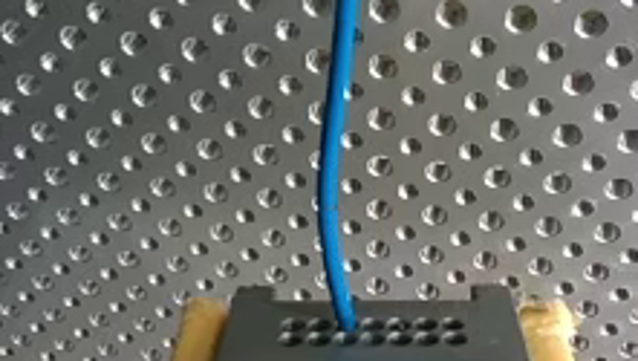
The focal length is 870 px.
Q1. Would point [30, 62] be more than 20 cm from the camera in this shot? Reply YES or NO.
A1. YES

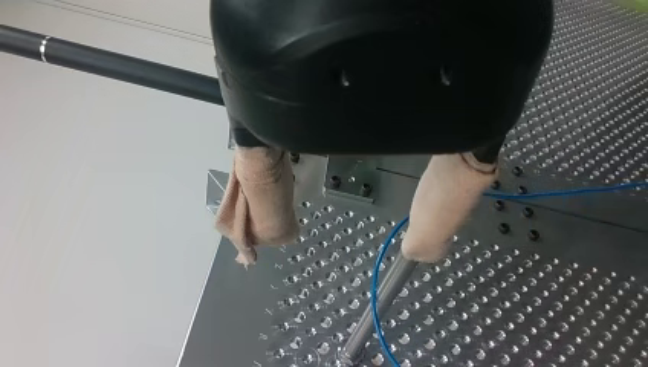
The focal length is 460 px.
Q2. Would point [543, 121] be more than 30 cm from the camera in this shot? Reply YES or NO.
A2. YES

